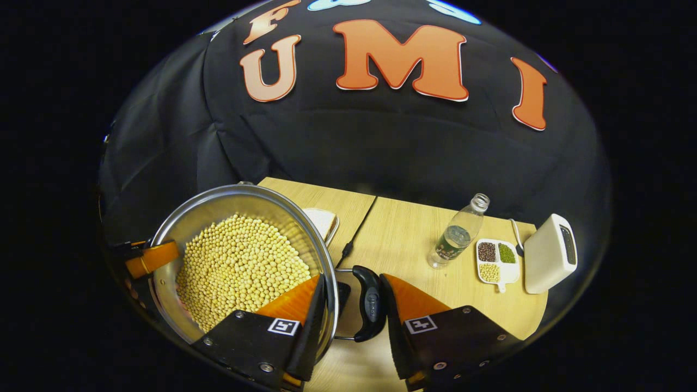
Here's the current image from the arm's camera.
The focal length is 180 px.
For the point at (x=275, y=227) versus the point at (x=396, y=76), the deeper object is the point at (x=396, y=76).
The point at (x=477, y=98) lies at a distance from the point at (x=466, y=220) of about 0.380 meters.
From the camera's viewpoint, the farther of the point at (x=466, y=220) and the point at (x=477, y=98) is the point at (x=477, y=98).
